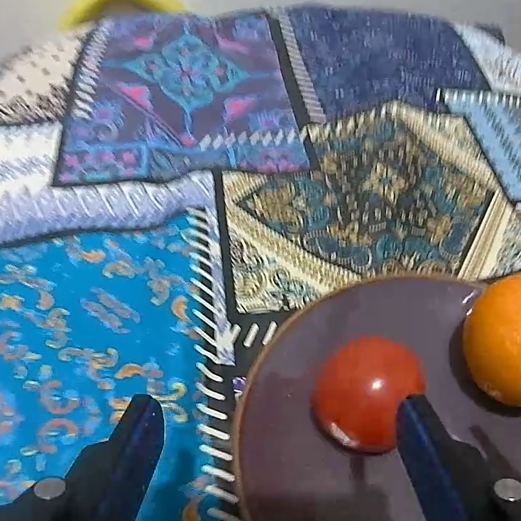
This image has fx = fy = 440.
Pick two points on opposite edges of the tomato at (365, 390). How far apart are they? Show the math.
Physical size ≈ 4.7 cm
Endpoints: (338, 443), (392, 340)
Size in pixels = √((392 − 338)² + (443 − 340)²) = 116 px
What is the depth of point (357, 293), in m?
0.222
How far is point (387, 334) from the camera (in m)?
0.215
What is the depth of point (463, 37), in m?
0.408
